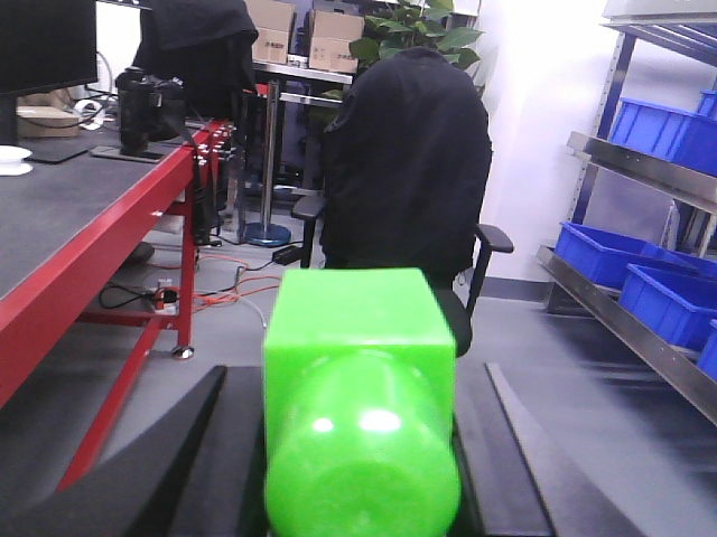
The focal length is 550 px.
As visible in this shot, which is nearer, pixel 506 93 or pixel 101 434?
pixel 101 434

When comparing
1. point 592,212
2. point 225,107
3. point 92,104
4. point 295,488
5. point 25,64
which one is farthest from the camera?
point 592,212

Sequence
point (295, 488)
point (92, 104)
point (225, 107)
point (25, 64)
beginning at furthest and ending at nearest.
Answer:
point (225, 107) > point (92, 104) > point (25, 64) > point (295, 488)

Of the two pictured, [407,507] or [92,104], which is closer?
[407,507]

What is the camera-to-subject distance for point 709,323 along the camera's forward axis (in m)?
1.715

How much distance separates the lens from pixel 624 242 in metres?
2.381

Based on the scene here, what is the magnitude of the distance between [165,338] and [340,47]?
63.16 inches

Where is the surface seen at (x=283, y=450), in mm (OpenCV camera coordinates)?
(-8, 28, 76)

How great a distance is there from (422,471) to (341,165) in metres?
1.760

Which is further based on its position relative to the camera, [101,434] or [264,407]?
[101,434]

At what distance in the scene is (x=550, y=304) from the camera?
2.618m

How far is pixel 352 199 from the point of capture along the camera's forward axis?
1823 mm

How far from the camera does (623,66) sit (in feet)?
7.426

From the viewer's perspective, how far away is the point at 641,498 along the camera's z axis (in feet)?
5.188

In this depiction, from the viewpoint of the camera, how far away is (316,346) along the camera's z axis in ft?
0.279

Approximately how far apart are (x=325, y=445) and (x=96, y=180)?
1254 millimetres

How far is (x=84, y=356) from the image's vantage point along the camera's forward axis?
1.824 meters

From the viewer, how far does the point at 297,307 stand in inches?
3.74

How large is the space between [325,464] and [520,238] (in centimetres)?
264.5

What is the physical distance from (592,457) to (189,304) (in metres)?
1.370

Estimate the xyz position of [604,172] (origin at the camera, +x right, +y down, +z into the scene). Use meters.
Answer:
(1.179, -0.321, 2.519)

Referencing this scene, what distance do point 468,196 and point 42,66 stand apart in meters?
1.250

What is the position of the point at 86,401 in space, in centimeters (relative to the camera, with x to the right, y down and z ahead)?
(-75.3, 46.2, 163.7)
